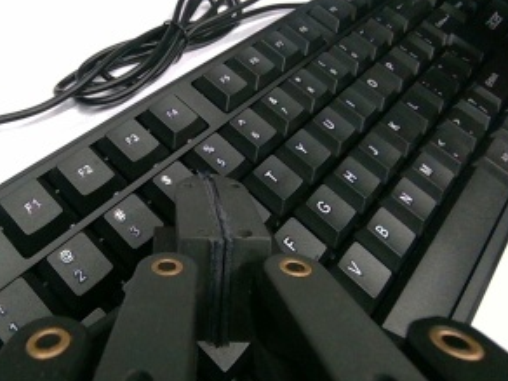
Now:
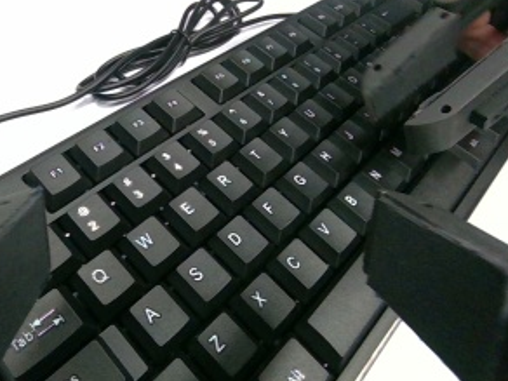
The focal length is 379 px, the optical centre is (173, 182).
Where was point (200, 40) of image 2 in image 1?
[197, 34]
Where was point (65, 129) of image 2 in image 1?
[41, 143]
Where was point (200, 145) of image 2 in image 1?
[207, 165]
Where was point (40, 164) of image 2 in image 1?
[11, 194]
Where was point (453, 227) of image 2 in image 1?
on the gripper
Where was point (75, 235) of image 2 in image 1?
[56, 288]
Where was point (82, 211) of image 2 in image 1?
[65, 256]
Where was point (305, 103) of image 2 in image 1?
[323, 112]
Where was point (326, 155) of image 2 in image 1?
[350, 175]
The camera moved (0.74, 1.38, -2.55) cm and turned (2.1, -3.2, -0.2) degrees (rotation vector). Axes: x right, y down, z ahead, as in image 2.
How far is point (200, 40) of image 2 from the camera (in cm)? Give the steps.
Same point in image 1: (197, 34)
Lens distortion: small
Corrected for the turn = (197, 34) rotated by (-2.1, 3.2, 0.2) degrees = (218, 49)
Shift in x = 218 - 200 = 18 px
Pixels from centre = 218 - 173 = 45 px
Depth = (focal length · move right - pixels from centre · move ahead) / shift = (379 · 0.74 - 45 · (-2.55)) / 18 = (280.46 - (-114.75)) / 18 = 395.21 / 18 = 22.0 cm
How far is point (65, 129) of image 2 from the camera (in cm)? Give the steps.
Same point in image 1: (41, 143)
Lens distortion: small
Corrected for the turn = (41, 143) rotated by (-2.1, 3.2, 0.2) degrees = (65, 157)
Shift in y = 157 - 129 = 28 px
Pixels from centre = 157 - 182 = -25 px
Depth = (focal length · move down - pixels from centre · move ahead) / shift = (379 · 1.38 - (-25) · (-2.55)) / 28 = (523.02 - 63.75) / 28 = 459.27 / 28 = 16.4 cm
